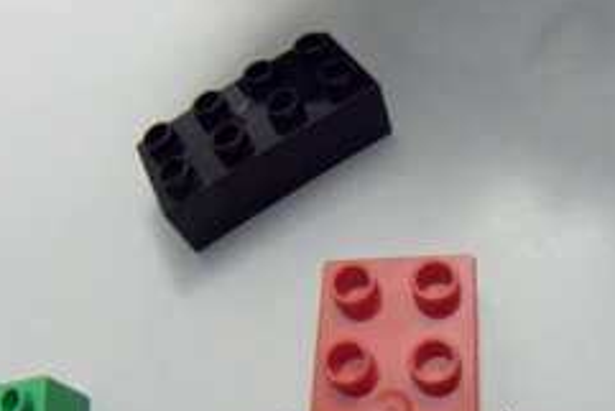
Q1. I'd like the real length of the black block at (269, 128), please. Use millimetres. Leave out the unit.
A1. 61

